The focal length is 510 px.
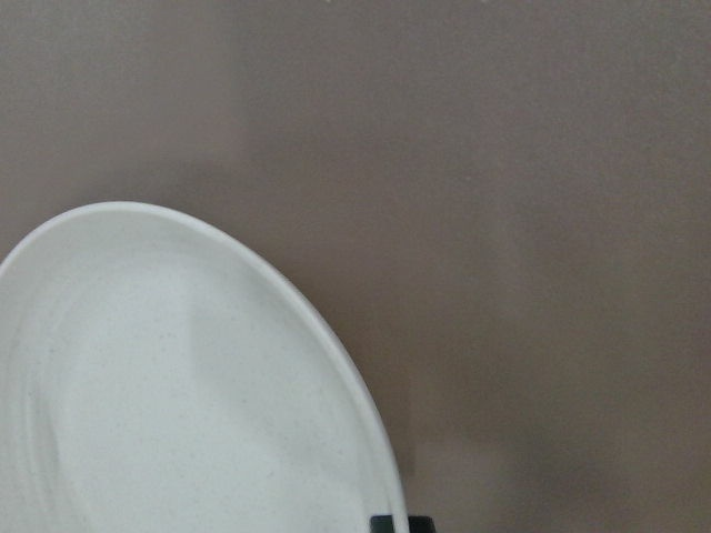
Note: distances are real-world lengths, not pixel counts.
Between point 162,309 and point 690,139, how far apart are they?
18.8cm

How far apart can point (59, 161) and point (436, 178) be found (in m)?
0.17

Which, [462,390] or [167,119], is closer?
[462,390]

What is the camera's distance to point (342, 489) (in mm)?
182

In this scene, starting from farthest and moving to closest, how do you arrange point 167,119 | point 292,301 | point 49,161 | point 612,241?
point 49,161 > point 167,119 > point 292,301 > point 612,241

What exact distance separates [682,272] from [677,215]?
16 millimetres

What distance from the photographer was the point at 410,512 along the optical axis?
0.599ft

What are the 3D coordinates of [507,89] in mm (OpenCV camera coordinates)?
(47, -54, 159)

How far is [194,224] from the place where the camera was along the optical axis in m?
0.18

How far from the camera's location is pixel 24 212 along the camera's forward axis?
0.23m

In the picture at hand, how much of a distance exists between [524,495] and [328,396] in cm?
7.3

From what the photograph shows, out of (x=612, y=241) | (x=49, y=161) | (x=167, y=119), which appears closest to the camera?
(x=612, y=241)

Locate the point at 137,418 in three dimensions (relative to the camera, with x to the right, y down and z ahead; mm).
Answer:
(-92, 64, 215)

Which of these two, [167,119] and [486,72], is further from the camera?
[167,119]

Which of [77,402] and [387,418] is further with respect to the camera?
[77,402]

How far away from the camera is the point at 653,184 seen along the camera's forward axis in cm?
14.9

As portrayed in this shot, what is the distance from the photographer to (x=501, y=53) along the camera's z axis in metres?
0.16

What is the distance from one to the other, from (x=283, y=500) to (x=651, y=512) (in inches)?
4.88

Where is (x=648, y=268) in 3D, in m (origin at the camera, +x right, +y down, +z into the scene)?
(0.086, 0.001, 0.151)

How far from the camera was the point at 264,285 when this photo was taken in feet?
0.60

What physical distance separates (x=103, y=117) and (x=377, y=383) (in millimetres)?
155

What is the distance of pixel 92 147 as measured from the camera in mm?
216

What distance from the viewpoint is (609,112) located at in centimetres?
15.1
